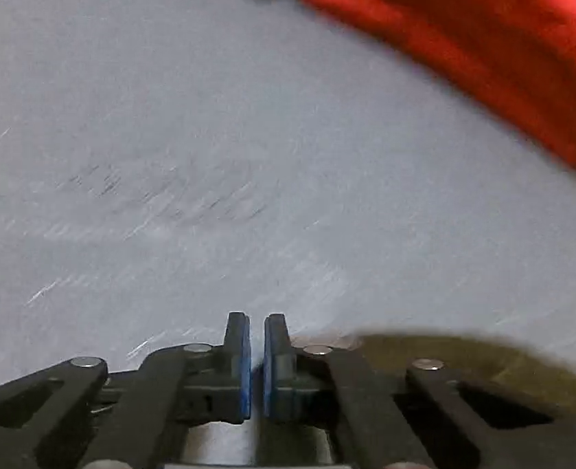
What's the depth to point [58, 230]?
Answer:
27.7cm
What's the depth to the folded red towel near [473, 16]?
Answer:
66.8cm
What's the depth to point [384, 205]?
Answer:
44.6cm
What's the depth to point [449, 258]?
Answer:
43.8cm
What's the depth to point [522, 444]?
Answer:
6.9cm
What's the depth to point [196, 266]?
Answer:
30.7cm
